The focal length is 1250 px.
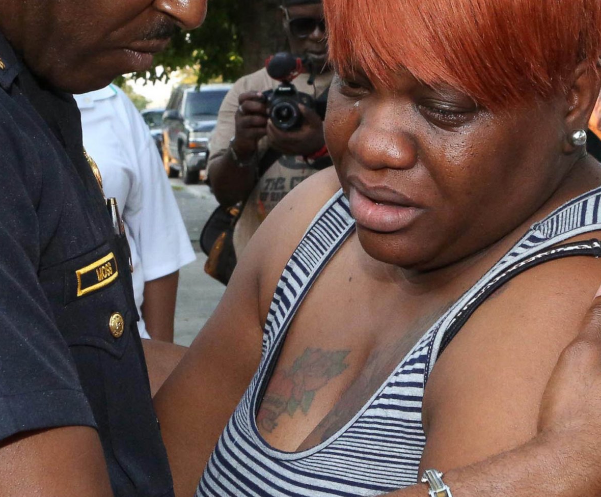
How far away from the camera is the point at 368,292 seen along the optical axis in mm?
1865

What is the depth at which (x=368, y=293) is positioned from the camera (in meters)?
1.86

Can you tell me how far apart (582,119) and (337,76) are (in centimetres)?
33

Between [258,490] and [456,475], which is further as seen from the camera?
[258,490]

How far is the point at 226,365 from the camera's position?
212 cm

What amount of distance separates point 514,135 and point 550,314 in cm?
26

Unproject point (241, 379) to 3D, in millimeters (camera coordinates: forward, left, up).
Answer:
(2122, 100, -222)

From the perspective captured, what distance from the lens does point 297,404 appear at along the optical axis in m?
1.80

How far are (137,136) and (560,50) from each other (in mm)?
2839

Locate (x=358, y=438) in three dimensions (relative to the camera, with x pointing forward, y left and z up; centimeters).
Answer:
(159, -7, -24)

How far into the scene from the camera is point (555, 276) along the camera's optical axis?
4.89 ft

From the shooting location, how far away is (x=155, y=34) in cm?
170

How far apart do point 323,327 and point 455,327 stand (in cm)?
38

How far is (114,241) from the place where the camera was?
1.69 metres

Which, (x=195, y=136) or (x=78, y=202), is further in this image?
(x=195, y=136)

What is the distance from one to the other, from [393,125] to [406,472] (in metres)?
0.44

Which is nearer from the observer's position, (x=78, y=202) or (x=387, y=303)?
(x=78, y=202)

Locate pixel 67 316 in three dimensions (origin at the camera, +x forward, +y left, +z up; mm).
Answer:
(1492, 279, -82)

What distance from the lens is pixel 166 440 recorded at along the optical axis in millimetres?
2116

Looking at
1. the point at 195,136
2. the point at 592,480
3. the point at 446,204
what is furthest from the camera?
the point at 195,136

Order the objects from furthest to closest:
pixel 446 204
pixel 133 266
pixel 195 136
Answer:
pixel 195 136, pixel 133 266, pixel 446 204

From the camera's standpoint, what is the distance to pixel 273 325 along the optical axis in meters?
1.97

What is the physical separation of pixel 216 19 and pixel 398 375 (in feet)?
43.2
